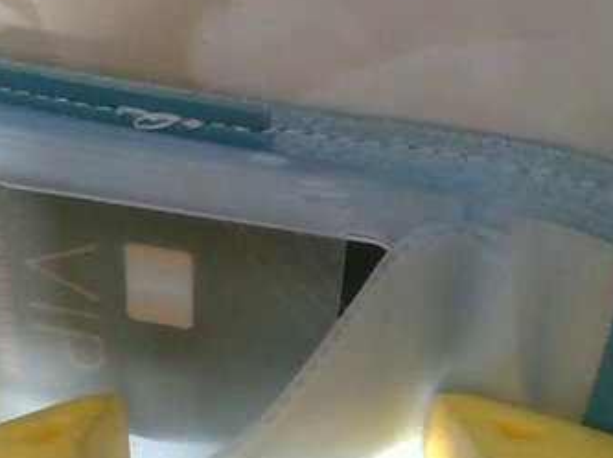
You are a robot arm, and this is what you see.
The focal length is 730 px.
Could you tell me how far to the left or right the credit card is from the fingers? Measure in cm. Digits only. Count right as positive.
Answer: -1.5
